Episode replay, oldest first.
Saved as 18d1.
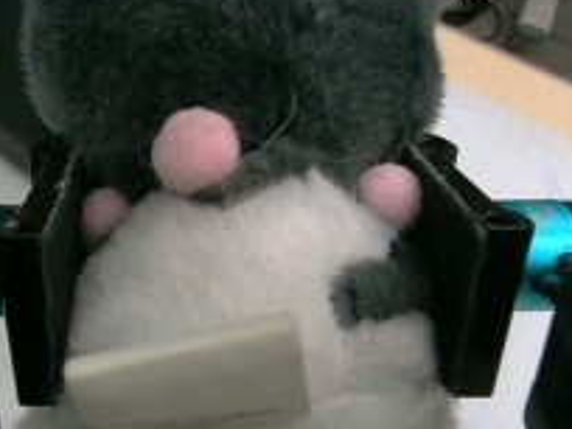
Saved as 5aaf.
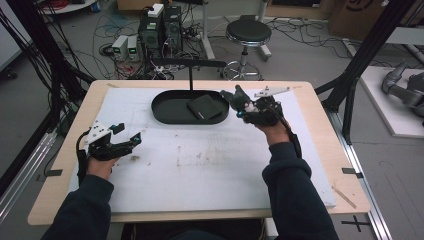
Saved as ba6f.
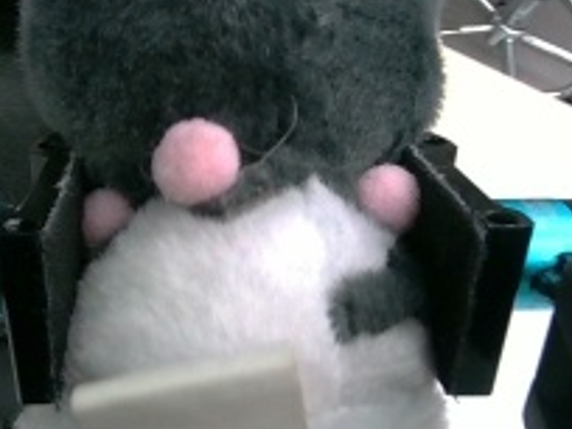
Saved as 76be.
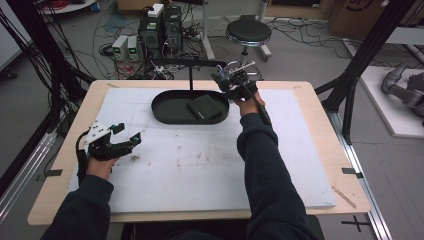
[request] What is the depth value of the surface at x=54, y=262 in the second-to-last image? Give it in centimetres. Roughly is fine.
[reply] 8 centimeters
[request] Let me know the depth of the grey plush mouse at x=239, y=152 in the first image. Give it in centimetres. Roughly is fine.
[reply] 9 centimeters
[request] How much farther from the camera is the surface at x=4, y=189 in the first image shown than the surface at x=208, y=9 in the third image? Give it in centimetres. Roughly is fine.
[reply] 17 centimeters
